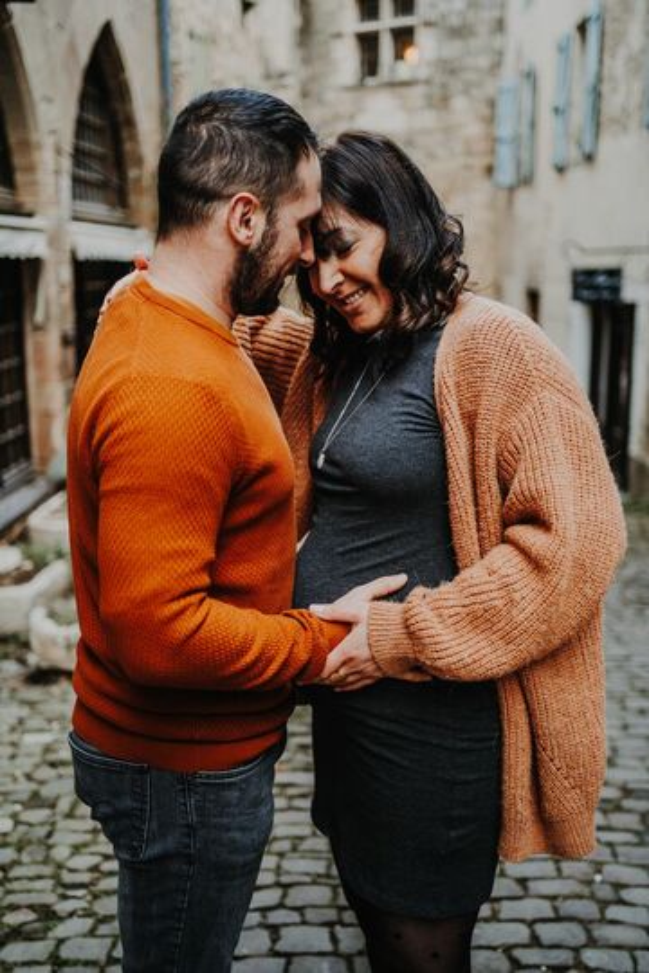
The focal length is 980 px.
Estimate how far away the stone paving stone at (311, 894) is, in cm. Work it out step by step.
Edges: (286, 897), (332, 895)
Actual size ≈ 15.6 cm
Apparent size = sqrt((332 - 286)^2 + (897 - 895)^2) = 46 px
Distance from the camera = focal length * actual size / apparent size = 980 * 15.6 / 46 = 332.3 cm
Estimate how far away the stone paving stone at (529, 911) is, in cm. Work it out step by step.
Edges: (499, 909), (553, 909)
Actual size ≈ 17.4 cm
Apparent size = 553 - 499 = 54 px
Distance from the camera = focal length * actual size / apparent size = 980 * 17.4 / 54 = 315.8 cm
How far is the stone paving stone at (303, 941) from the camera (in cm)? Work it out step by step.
Edges: (276, 944), (331, 944)
Actual size ≈ 17.1 cm
Apparent size = 331 - 276 = 55 px
Distance from the camera = focal length * actual size / apparent size = 980 * 17.1 / 55 = 304.7 cm
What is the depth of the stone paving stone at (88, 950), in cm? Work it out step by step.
Edges: (59, 948), (110, 950)
Actual size ≈ 15.6 cm
Apparent size = sqrt((110 - 59)^2 + (950 - 948)^2) = 51 px
Distance from the camera = focal length * actual size / apparent size = 980 * 15.6 / 51 = 299.8 cm
